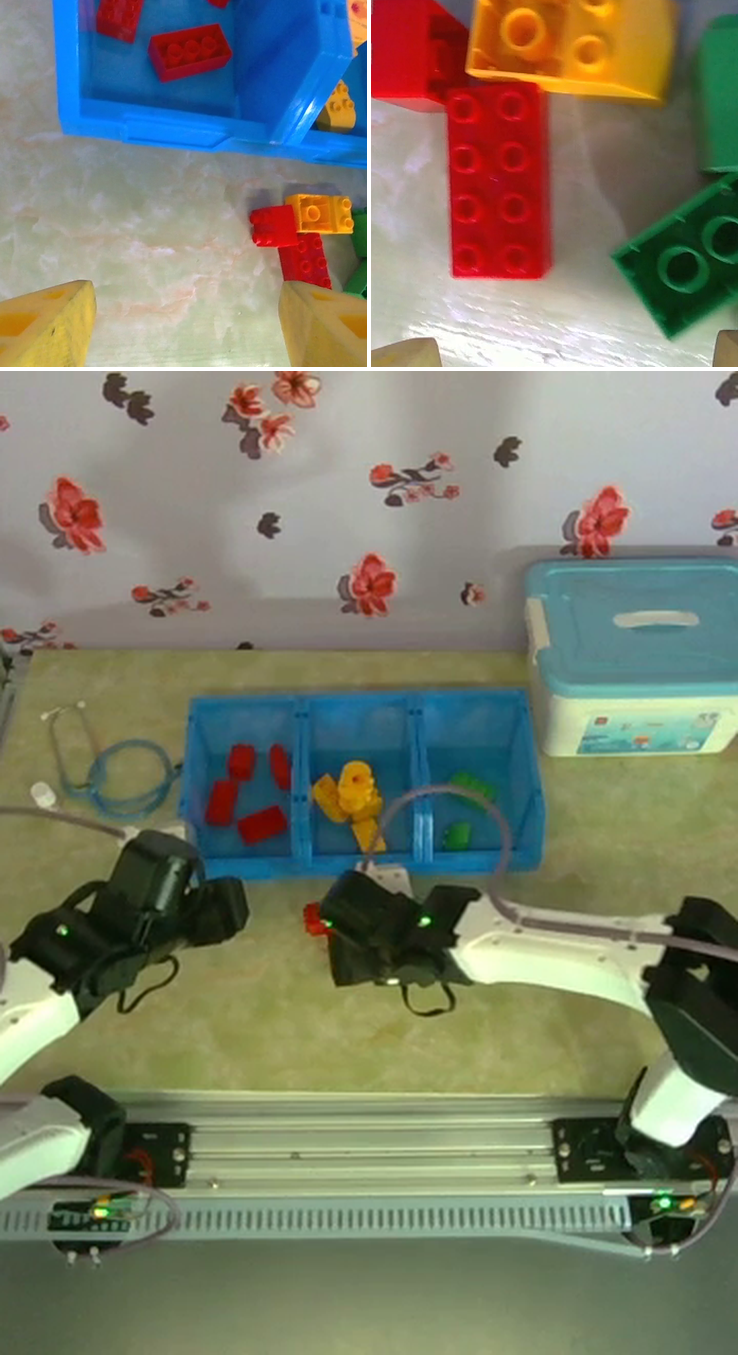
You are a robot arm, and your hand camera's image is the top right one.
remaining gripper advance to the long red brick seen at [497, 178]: 5.3 cm
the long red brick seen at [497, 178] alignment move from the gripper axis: Left: 2.5 cm, then up: 2.1 cm
